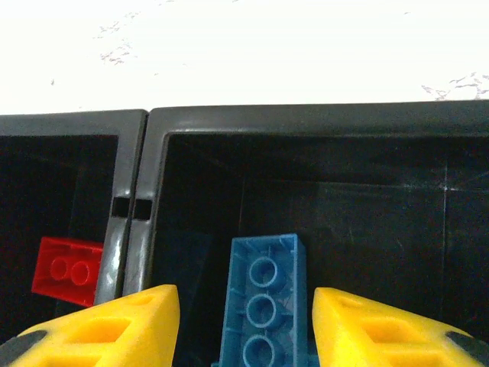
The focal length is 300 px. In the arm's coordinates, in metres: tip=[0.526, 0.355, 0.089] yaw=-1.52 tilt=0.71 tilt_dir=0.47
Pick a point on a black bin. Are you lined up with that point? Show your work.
Black bin: at (306, 123)
Where the gripper would land if lowered straight down: (275, 287)
Offset right in the image ≈ 0.022 m
Offset up in the image ≈ 0.051 m
Image right, in the arm's axes = (cos(yaw), sin(yaw)) = (cos(-1.52), sin(-1.52)) = (0.051, -0.999)
Image up, in the arm's axes = (-sin(yaw), cos(yaw)) = (0.999, 0.051)
Move = offset right × image right + offset up × image up = 0.022 × (0.051, -0.999) + 0.051 × (0.999, 0.051) = (0.052, -0.019) m
New position = tip + move = (0.526, 0.355) + (0.052, -0.019) = (0.578, 0.336) m
Length of the move = √(0.052² + (-0.019)²) = 0.055 m
Lined up (within 0.02 m)? 0.055 ≥ 0.02, so no
